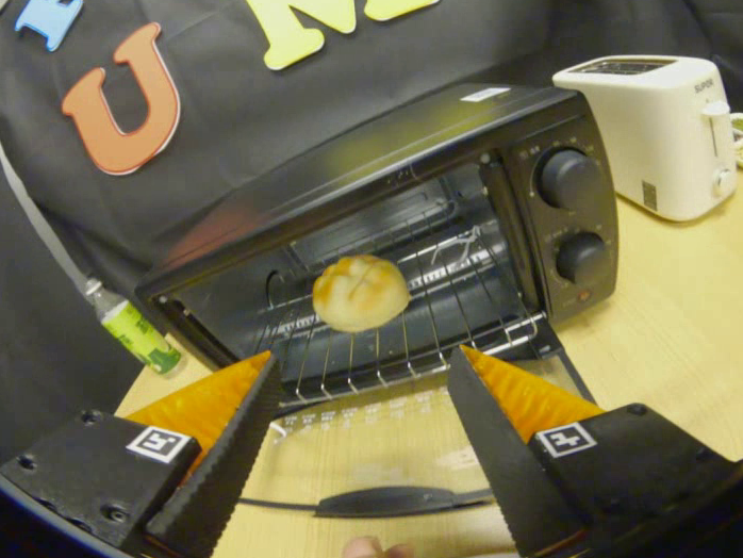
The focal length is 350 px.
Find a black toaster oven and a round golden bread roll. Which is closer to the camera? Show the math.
Black toaster oven: at (438, 201), depth ≈ 39.6 cm
Round golden bread roll: at (362, 297), depth ≈ 22.0 cm
Compare the depths: 22.0 < 39.6
Answer: round golden bread roll
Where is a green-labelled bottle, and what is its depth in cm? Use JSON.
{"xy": [121, 318], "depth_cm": 37.5}
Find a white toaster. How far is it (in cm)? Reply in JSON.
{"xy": [646, 143], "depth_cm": 22.3}
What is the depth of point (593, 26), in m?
0.455
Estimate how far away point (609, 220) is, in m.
0.174
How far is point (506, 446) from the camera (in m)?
0.073
